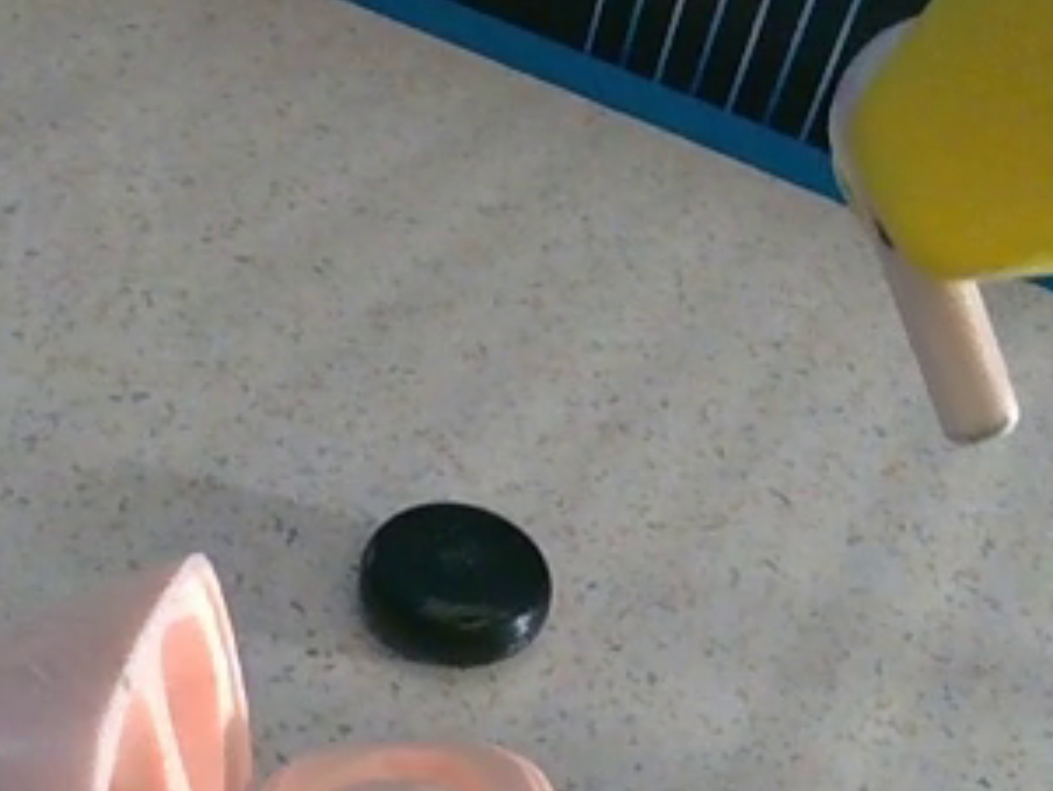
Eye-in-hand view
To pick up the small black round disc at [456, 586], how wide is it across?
About 4.9 cm.
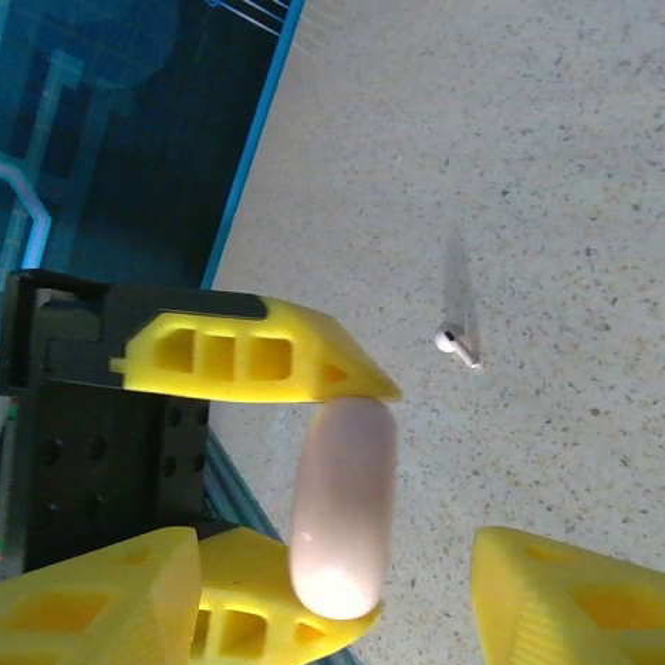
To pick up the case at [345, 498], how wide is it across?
About 2.1 cm.
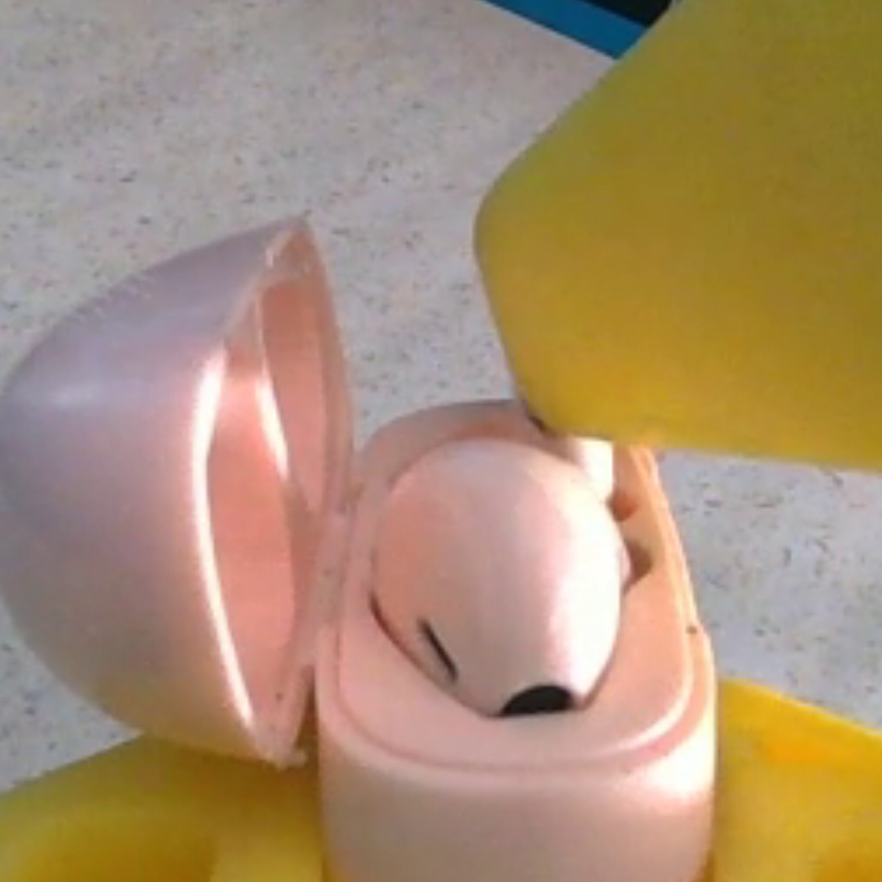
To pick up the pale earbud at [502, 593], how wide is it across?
About 1.3 cm.
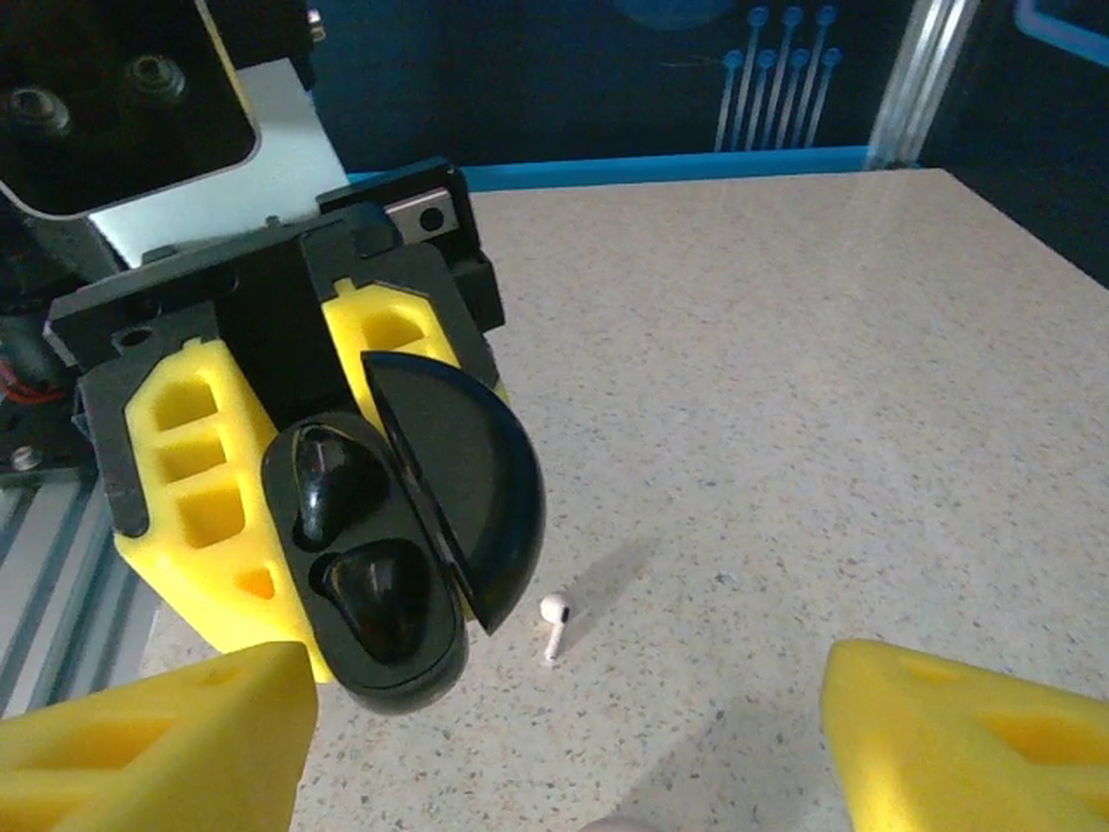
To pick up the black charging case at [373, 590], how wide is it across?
About 4.1 cm.
